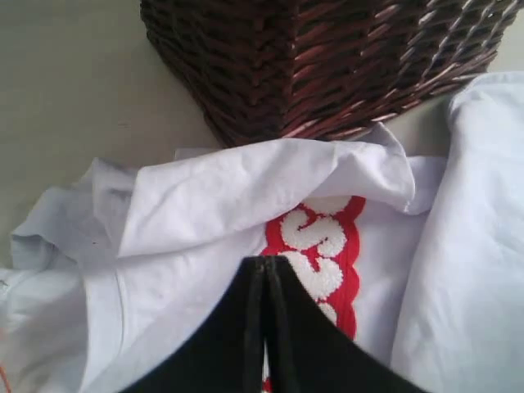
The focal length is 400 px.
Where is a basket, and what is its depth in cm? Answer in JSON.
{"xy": [273, 69], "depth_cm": 23.7}
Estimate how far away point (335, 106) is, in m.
0.296
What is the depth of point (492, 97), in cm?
36.4
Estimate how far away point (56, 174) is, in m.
0.317
